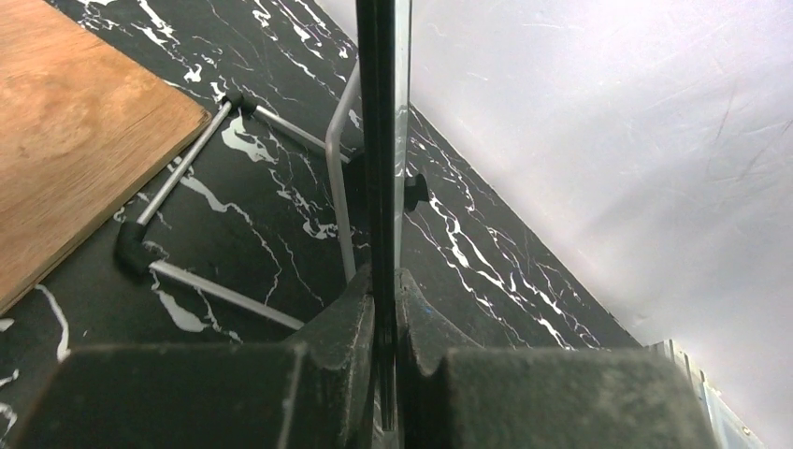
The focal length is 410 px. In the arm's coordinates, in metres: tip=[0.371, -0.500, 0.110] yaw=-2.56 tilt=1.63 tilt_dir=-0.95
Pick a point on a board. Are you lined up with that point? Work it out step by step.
Board: pixel (97, 123)
Where the gripper would land if lowered straight down: (282, 365)
Offset right in the picture ≈ -0.126 m
Offset up in the picture ≈ 0.089 m
Picture right, in the arm's axes = (cos(yaw), sin(yaw)) = (cos(-2.56), sin(-2.56)) = (-0.836, -0.549)
Picture up, in the arm's axes = (-sin(yaw), cos(yaw)) = (0.549, -0.836)
Move = offset right × picture right + offset up × picture up = -0.126 × (-0.836, -0.549) + 0.089 × (0.549, -0.836) = (0.154, -0.005) m
New position = tip + move = (0.371, -0.500) + (0.154, -0.005) = (0.525, -0.505) m
Distance to move = √(0.154² + (-0.005)²) = 0.154 m
Lined up (within 0.02 m)? 0.154 ≥ 0.02, so no
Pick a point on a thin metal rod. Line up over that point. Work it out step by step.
Thin metal rod: pixel (172, 181)
Where the gripper would land if lowered straight down: (282, 365)
Offset right in the picture ≈ -0.083 m
Offset up in the picture ≈ 0.082 m
Picture right, in the arm's axes = (cos(yaw), sin(yaw)) = (cos(-2.56), sin(-2.56)) = (-0.836, -0.549)
Picture up, in the arm's axes = (-sin(yaw), cos(yaw)) = (0.549, -0.836)
Move = offset right × picture right + offset up × picture up = -0.083 × (-0.836, -0.549) + 0.082 × (0.549, -0.836) = (0.114, -0.023) m
New position = tip + move = (0.371, -0.500) + (0.114, -0.023) = (0.485, -0.523) m
Distance to move = √(0.114² + (-0.023)²) = 0.116 m
Lined up already (within 0.02 m)? 0.116 ≥ 0.02, so no
